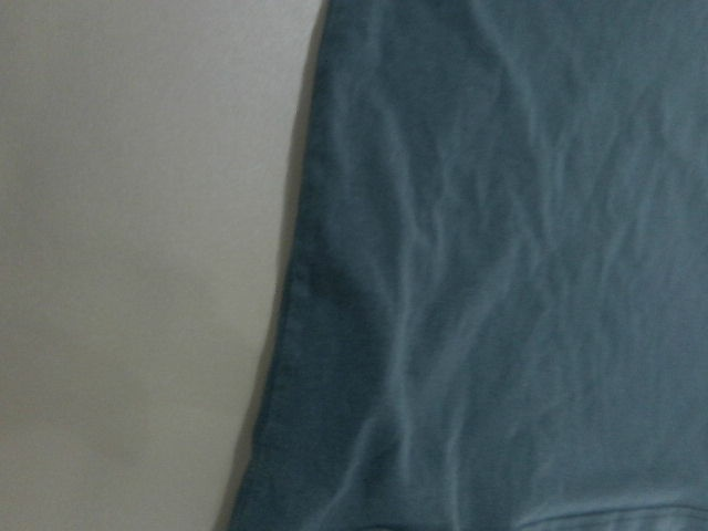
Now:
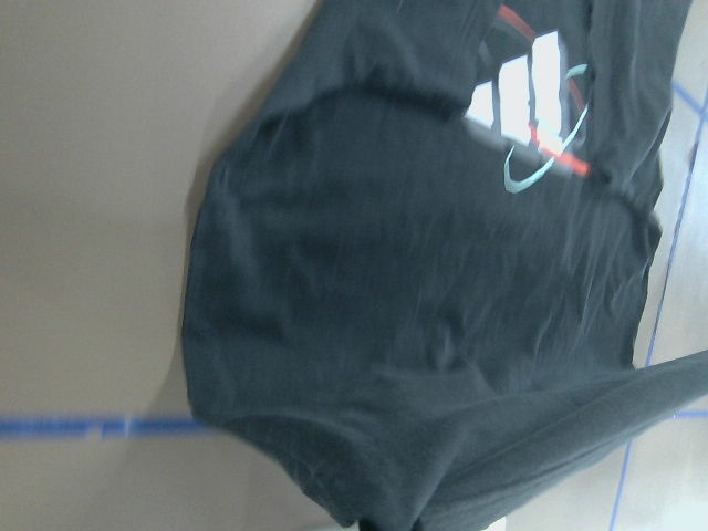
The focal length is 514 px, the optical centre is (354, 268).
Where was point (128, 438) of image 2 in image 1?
out of view
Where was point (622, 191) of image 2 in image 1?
out of view
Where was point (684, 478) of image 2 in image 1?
out of view
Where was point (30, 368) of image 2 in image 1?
out of view
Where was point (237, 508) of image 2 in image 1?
out of view
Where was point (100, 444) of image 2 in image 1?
out of view
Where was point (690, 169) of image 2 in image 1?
out of view
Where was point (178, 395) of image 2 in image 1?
out of view
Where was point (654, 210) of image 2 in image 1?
out of view
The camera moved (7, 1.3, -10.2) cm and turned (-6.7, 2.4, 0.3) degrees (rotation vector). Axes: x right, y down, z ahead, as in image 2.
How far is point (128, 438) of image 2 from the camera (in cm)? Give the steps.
Match in image 1: out of view, so can't triangulate
Estimated depth ~ 28.9 cm
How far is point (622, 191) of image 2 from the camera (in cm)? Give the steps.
Match in image 1: out of view, so can't triangulate
Estimated depth ~ 56.1 cm
